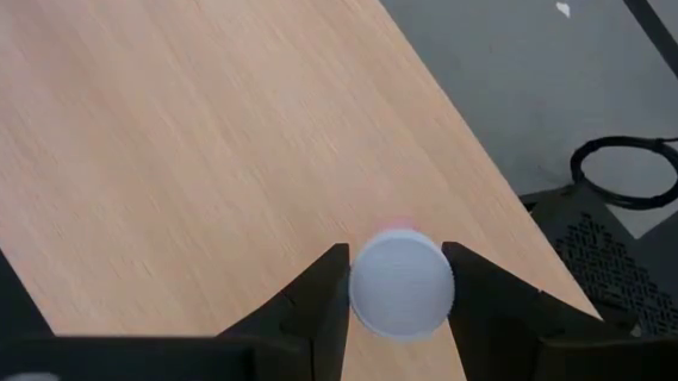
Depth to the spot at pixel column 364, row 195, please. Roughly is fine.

~17 centimetres.

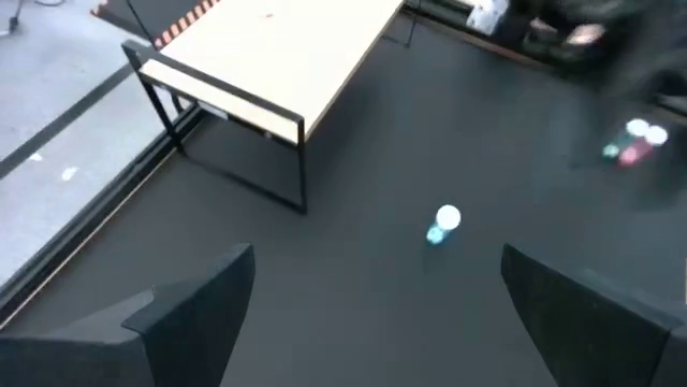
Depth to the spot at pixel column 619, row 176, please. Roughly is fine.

~53 centimetres.

